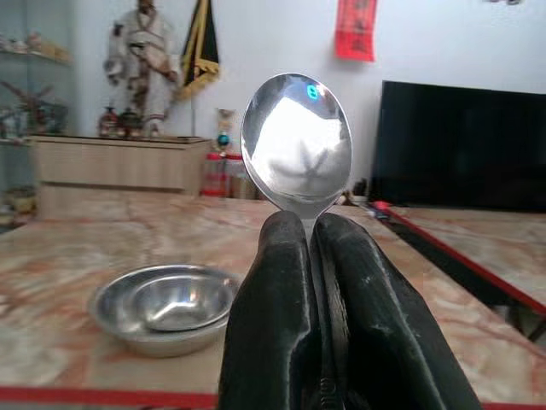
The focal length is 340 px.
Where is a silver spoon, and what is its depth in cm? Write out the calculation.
Location: (296, 144)
Edges: (254, 95), (341, 191)
Apparent span = √((341 - 254)² + (191 - 95)²) = 130 px
Actual span ≈ 4.7 cm
Depth = focal length · actual span / apparent span = 340 · 4.7 / 130 = 12.3 cm
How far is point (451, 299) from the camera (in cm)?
53.4
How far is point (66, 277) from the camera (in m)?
0.504
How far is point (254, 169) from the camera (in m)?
0.118
